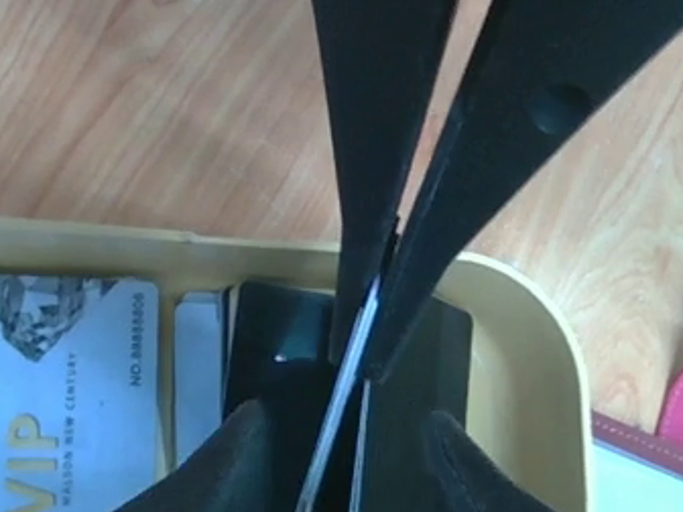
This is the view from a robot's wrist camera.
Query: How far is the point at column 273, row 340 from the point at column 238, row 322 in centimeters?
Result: 1.1 cm
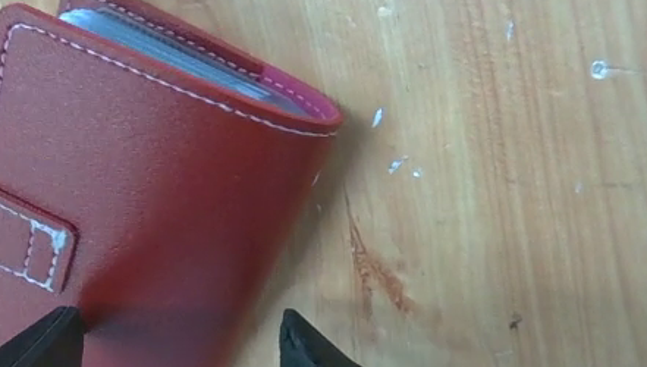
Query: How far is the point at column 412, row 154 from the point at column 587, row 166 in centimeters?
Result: 3.2 cm
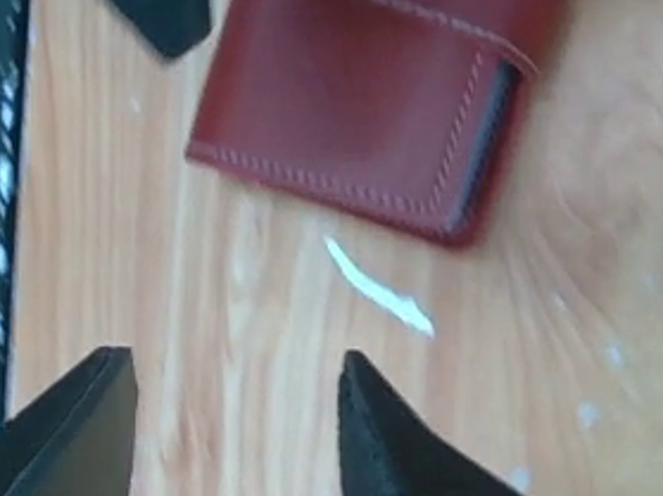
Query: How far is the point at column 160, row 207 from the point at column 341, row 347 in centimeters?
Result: 6.4 cm
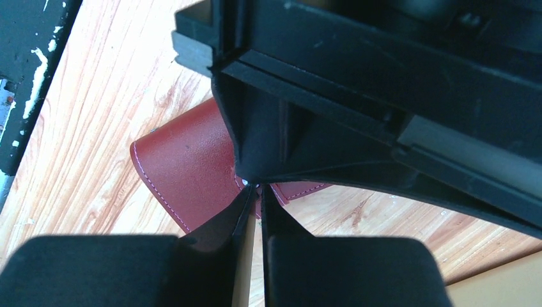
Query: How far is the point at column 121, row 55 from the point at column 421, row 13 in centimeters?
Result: 15.2 cm
